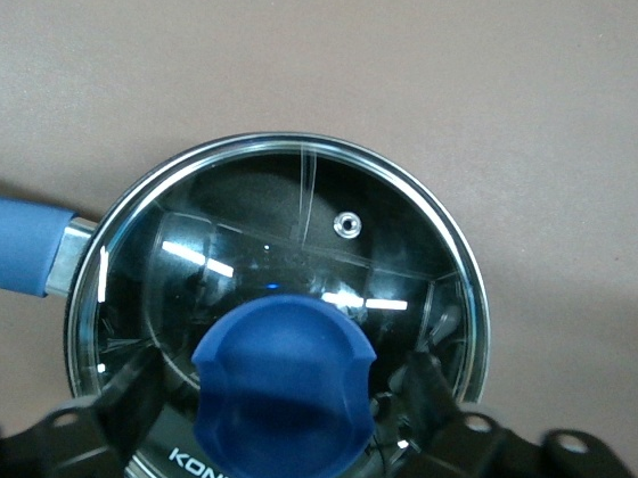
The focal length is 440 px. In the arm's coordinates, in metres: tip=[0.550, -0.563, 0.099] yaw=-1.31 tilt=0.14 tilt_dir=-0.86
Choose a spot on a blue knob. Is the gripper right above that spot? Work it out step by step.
Blue knob: pixel (283, 363)
Going straight down, the gripper lands at: (285, 378)
Error right in the picture ≈ -0.002 m
Error up in the picture ≈ 0.014 m
Picture right, in the arm's axes = (cos(yaw), sin(yaw)) = (cos(-1.31), sin(-1.31)) = (0.258, -0.966)
Picture up, in the arm's axes = (-sin(yaw), cos(yaw)) = (0.966, 0.258)
Move = error right * picture right + error up * picture up = -0.002 * (0.258, -0.966) + 0.014 * (0.966, 0.258) = (0.013, 0.006) m
Target = tip + move = (0.550, -0.563) + (0.013, 0.006) = (0.563, -0.557) m
Length of the move = sqrt(0.013^2 + 0.006^2) = 0.014 m
Lined up (within 0.02 m)? 0.014 < 0.02, so yes
